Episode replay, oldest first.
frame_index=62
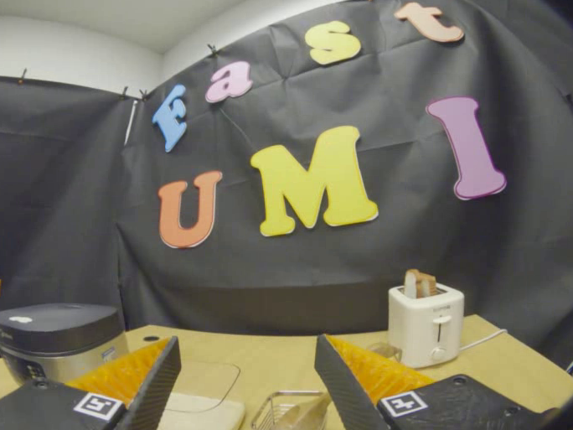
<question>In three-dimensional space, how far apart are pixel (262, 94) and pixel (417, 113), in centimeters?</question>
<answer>56.0 cm</answer>
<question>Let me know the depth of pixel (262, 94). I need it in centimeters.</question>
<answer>94.3 cm</answer>
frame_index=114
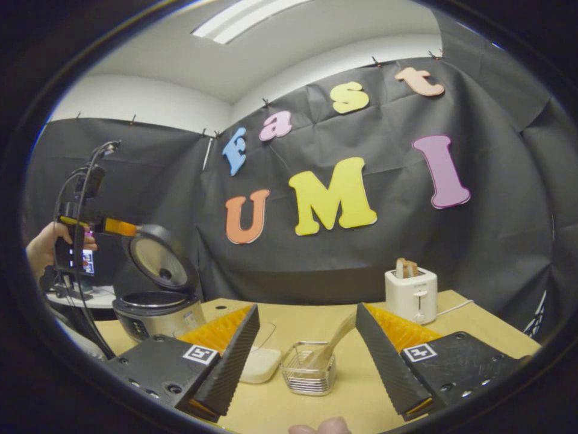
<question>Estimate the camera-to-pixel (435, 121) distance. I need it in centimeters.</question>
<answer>54.0 cm</answer>
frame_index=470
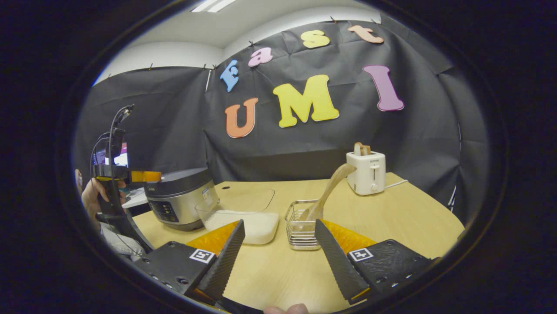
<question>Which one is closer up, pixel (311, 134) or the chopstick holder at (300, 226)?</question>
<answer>the chopstick holder at (300, 226)</answer>
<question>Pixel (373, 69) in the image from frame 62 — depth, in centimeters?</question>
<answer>73.3 cm</answer>
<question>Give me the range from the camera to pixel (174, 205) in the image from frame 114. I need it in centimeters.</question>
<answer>124.6 cm</answer>
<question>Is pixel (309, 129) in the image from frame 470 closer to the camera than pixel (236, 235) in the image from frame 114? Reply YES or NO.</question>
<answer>YES</answer>
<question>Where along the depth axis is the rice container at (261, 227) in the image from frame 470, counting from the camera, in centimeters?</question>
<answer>29.5 cm</answer>
